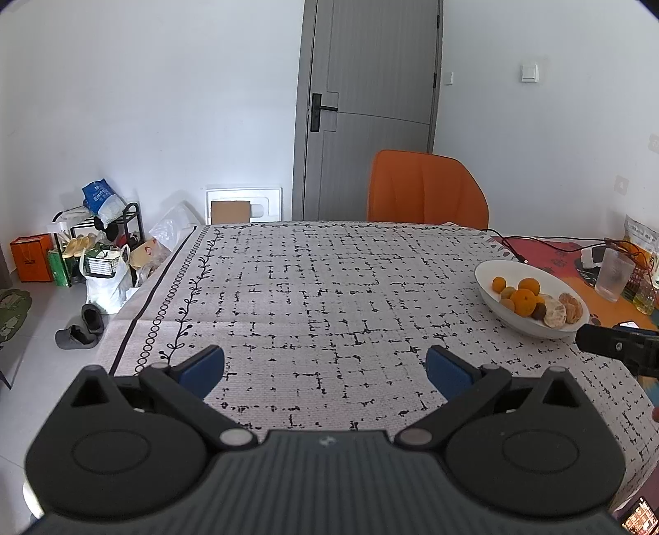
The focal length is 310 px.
nearer the camera, the shoe rack near column 128, row 217 or the orange chair near column 426, row 187: The orange chair
farther of the spot at column 295, row 352 and the spot at column 414, row 243: The spot at column 414, row 243
camera distance difference the spot at column 462, row 82 vs the spot at column 472, row 430: 51.5 inches
